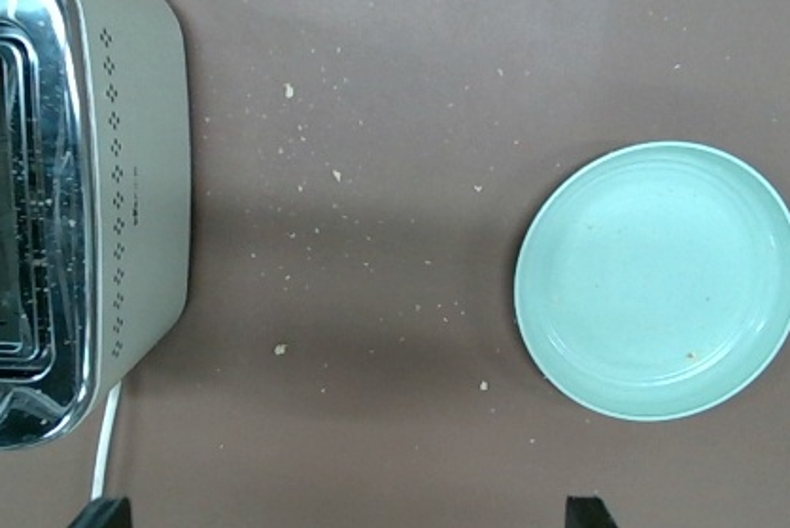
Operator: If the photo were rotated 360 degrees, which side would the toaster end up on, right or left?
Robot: left
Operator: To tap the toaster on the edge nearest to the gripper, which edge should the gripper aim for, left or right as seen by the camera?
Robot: right
